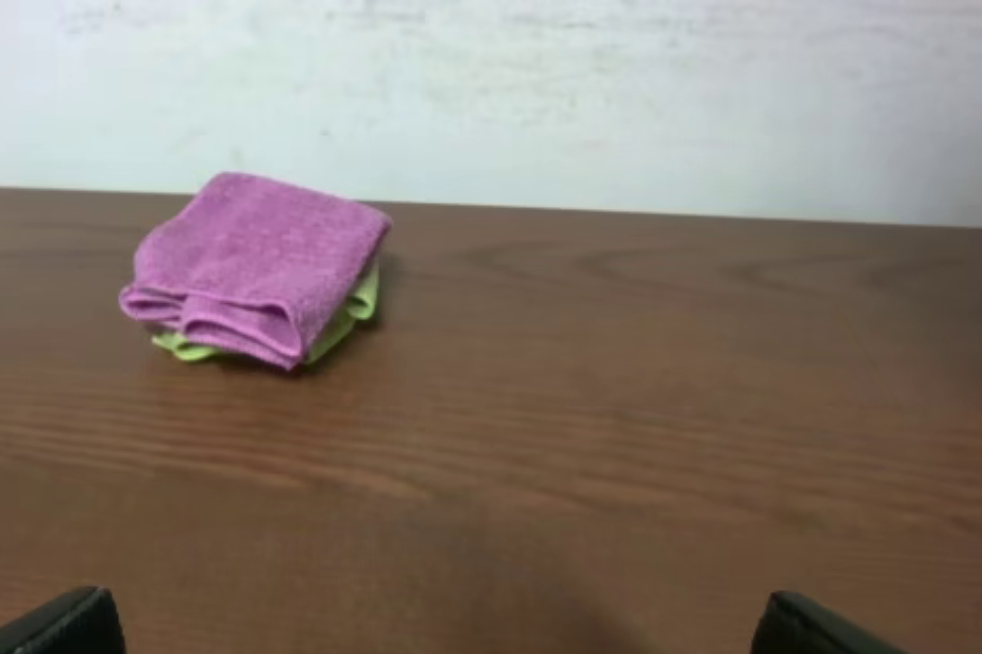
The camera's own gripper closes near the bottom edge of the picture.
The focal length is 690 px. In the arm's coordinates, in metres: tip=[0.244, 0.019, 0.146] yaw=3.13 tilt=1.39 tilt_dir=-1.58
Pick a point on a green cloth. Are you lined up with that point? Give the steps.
Green cloth: pixel (362, 303)
Spot straight below the gripper: below the image
Gap right in the image ≈ -0.042 m
Gap up in the image ≈ 0.310 m
Image right, in the arm's axes = (cos(yaw), sin(yaw)) = (cos(3.13), sin(3.13)) = (-1.000, 0.012)
Image up, in the arm's axes = (-sin(yaw), cos(yaw)) = (-0.012, -1.000)
Move = gap right × image right + gap up × image up = -0.042 × (-1.000, 0.012) + 0.310 × (-0.012, -1.000) = (0.038, -0.311) m
New position = tip + move = (0.244, 0.019) + (0.038, -0.311) = (0.282, -0.292) m
Length of the move = √(0.038² + (-0.311)²) = 0.313 m
Lined up (within 0.02 m)? 0.313 ≥ 0.02, so no
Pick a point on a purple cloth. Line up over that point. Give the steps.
Purple cloth: pixel (248, 265)
Spot straight below the gripper: below the image
Gap right in the image ≈ -0.106 m
Gap up in the image ≈ 0.303 m
Image right, in the arm's axes = (cos(yaw), sin(yaw)) = (cos(3.13), sin(3.13)) = (-1.000, 0.012)
Image up, in the arm's axes = (-sin(yaw), cos(yaw)) = (-0.012, -1.000)
Move = gap right × image right + gap up × image up = -0.106 × (-1.000, 0.012) + 0.303 × (-0.012, -1.000) = (0.102, -0.304) m
New position = tip + move = (0.244, 0.019) + (0.102, -0.304) = (0.346, -0.285) m
Length of the move = √(0.102² + (-0.304)²) = 0.321 m
Lined up to begin with (within 0.02 m)? 0.321 ≥ 0.02, so no
